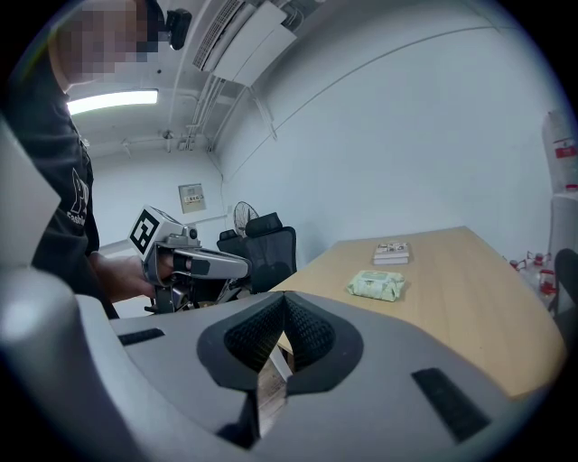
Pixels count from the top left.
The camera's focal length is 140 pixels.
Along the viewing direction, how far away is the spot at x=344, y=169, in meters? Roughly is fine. 1.06
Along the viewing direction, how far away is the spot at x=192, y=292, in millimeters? 194
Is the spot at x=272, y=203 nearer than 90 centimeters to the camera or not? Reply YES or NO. NO
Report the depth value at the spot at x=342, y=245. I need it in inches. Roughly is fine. 41
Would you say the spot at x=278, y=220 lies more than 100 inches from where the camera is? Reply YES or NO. NO
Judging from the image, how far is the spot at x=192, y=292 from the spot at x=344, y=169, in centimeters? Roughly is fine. 124
